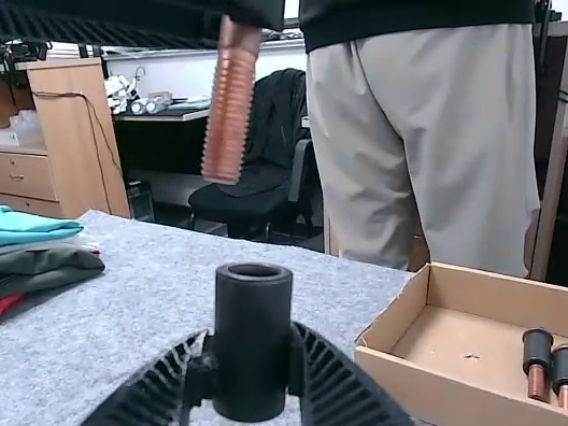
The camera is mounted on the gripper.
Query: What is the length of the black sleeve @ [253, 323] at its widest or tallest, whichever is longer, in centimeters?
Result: My estimate is 3.9 centimeters.
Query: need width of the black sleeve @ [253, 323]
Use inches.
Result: 0.7 inches
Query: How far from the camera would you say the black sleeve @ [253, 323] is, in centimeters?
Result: Approximately 11.6 centimeters.
